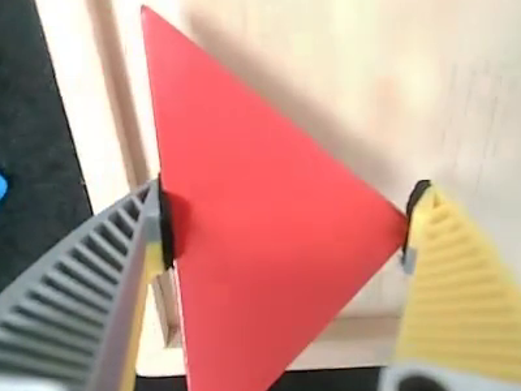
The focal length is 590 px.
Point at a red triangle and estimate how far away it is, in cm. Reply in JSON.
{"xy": [283, 233], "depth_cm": 11.4}
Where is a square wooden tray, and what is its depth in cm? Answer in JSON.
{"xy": [444, 22], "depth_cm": 11.6}
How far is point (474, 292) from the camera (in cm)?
9.0
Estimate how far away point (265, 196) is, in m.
0.11
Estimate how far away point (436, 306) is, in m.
0.09
